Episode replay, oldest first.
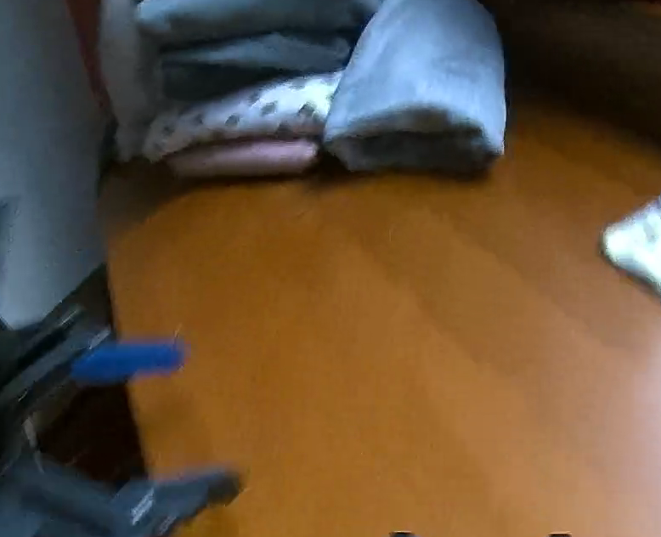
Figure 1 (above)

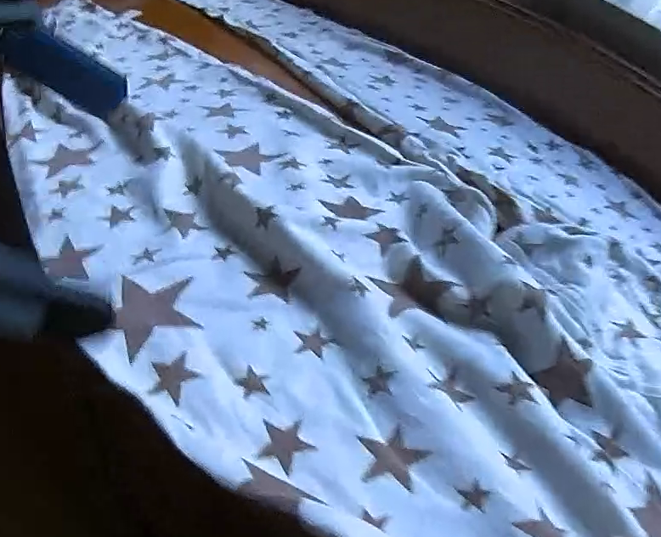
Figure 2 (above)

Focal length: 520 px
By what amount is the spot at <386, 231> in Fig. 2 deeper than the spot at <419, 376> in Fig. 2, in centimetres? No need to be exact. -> 6
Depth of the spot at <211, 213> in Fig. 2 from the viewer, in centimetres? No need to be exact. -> 23
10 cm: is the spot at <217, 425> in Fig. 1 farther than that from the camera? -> yep
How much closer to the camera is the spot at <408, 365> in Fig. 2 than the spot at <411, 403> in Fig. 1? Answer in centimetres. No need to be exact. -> 9
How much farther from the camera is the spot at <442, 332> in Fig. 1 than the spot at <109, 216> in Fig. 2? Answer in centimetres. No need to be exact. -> 7
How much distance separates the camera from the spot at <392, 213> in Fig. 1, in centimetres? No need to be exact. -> 39
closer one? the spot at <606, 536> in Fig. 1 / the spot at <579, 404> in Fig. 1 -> spot at <606, 536> in Fig. 1
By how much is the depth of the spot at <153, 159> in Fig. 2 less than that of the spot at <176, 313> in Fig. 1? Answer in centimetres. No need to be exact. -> 15
